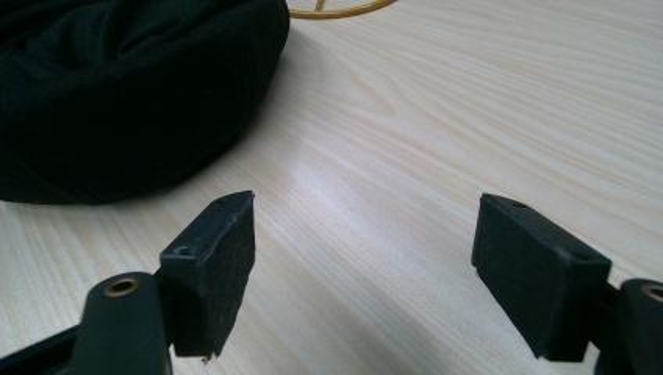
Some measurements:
i need the depth for the surface at x=463, y=196
Measure in cm. Just the number.
=> 17.0
i need the depth for the surface at x=260, y=167
Measure in cm. Just the number.
=> 19.2
i need the depth for the surface at x=78, y=64
Measure in cm. Just the number.
=> 24.0
i need the depth for the surface at x=91, y=107
Measure in cm. Just the number.
=> 13.7
i need the depth for the surface at x=530, y=136
Measure in cm. Just the number.
=> 18.8
i need the depth for the surface at x=202, y=152
Measure in cm. Just the number.
=> 18.3
What is the depth value of the surface at x=493, y=302? Measure in cm. Just the number.
=> 13.9
